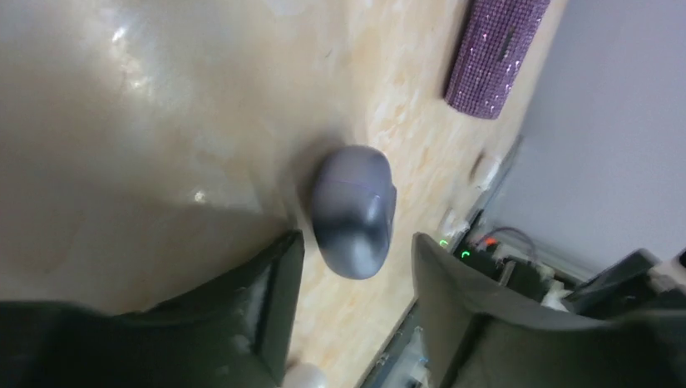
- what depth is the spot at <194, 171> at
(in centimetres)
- The depth is 9.3 centimetres.
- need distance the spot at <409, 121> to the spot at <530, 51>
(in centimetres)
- My estimate is 31.3 centimetres.
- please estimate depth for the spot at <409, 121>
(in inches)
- Somewhere near 7.8 inches.
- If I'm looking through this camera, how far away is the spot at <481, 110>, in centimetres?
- Maybe 21.3 centimetres.
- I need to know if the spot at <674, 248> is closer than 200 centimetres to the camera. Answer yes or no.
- yes
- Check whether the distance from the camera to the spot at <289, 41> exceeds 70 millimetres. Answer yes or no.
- yes
